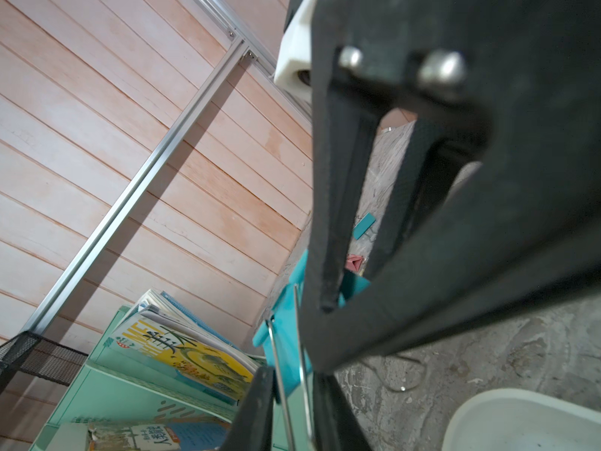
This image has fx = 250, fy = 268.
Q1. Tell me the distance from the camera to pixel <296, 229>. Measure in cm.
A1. ~71.4 cm

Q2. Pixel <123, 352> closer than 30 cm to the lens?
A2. no

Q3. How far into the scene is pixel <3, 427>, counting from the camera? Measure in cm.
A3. ~43.1 cm

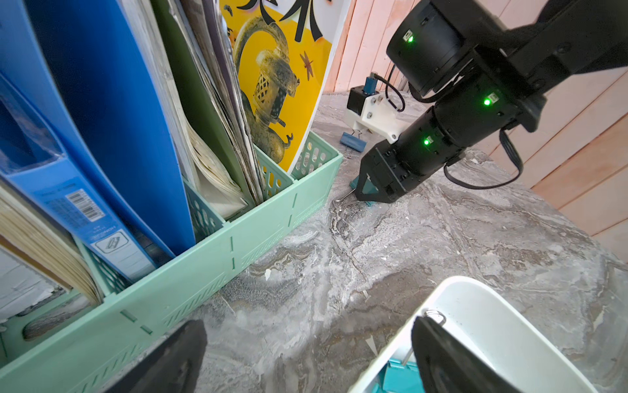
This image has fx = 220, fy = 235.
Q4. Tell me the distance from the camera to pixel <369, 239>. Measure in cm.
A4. ~31.1 cm

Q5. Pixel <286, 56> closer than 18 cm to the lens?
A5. no

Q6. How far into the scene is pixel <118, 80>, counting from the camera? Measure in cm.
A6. ~10.0 cm

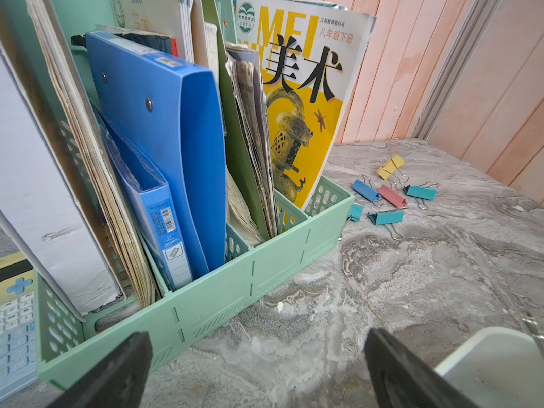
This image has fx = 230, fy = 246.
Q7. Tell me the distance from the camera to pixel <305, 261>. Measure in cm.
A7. ~30.3 cm

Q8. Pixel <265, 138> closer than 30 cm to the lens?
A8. yes

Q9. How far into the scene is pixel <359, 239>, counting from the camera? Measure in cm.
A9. ~36.9 cm

